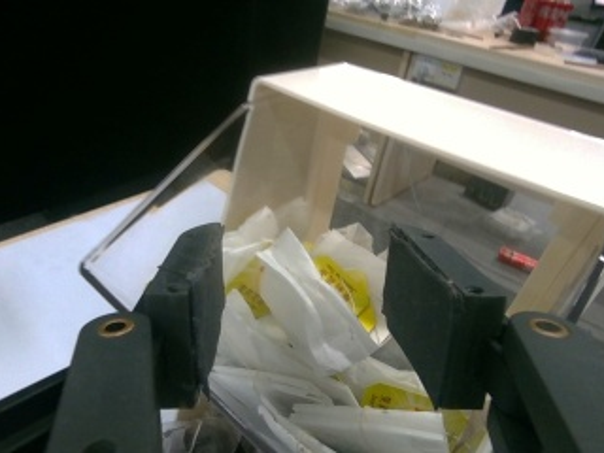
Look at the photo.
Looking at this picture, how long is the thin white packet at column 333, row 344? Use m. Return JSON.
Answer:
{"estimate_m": 0.038}
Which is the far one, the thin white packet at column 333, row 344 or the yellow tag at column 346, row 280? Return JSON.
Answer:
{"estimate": "yellow tag"}
